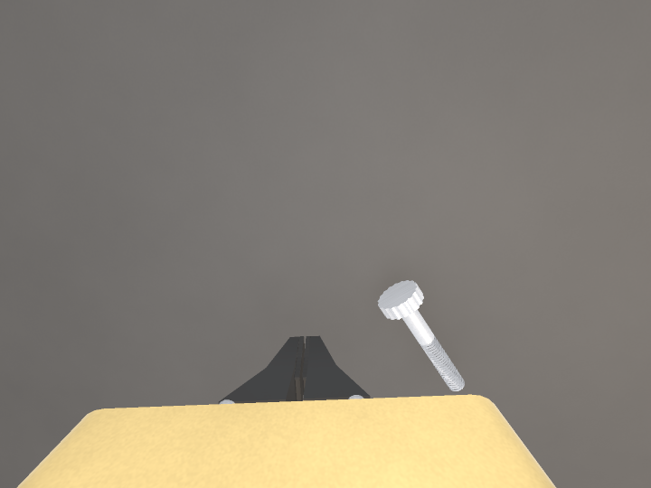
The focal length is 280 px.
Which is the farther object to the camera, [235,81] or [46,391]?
[46,391]

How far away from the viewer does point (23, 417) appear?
0.172 m

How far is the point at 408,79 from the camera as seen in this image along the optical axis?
0.107 metres

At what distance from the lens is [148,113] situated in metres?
0.117

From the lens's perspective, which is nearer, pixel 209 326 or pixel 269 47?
pixel 269 47

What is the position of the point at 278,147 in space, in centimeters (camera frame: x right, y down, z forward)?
(-2.0, -4.0, 11.7)

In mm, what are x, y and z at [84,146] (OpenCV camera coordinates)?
(-106, -43, 123)

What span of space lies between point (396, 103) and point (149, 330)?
0.162m

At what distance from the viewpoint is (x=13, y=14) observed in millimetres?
110

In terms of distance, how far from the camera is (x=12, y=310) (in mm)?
150

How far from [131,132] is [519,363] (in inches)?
8.25

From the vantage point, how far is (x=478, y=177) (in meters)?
0.115

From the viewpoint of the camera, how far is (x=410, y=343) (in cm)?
13.9

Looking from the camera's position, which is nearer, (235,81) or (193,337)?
(235,81)

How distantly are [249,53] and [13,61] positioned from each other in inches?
3.89

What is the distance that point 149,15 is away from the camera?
107 mm

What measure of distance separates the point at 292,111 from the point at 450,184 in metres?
0.072
